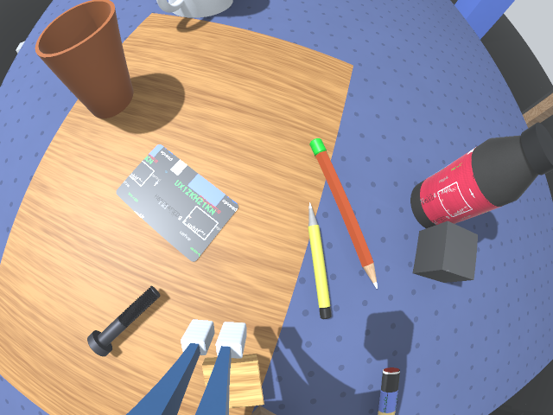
Looking through the camera, the pencil at [345, 208] is about twenty centimetres away.
The real-world distance between pixel [152, 56] and the cube at [446, 253] is approximately thirty-two centimetres.
From the lens, the block at [240, 380] is about fifteen centimetres away.
The pen at [319, 266] has a depth from the camera of nineteen centimetres.
